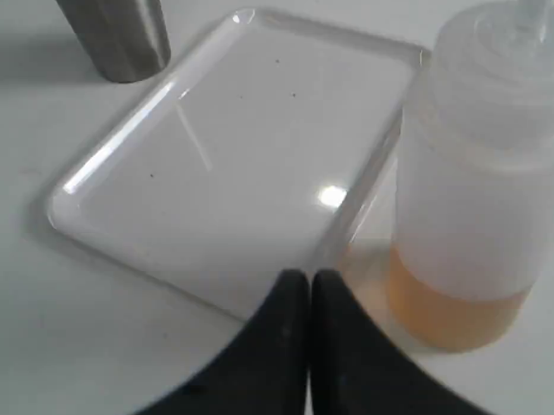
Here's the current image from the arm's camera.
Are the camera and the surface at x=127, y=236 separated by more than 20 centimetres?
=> yep
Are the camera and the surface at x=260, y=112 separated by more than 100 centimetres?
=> nope
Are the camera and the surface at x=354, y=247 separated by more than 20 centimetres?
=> yep
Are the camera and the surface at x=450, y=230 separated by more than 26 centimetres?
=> nope
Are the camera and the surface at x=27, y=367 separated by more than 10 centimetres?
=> yep
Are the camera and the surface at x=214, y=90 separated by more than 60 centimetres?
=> nope
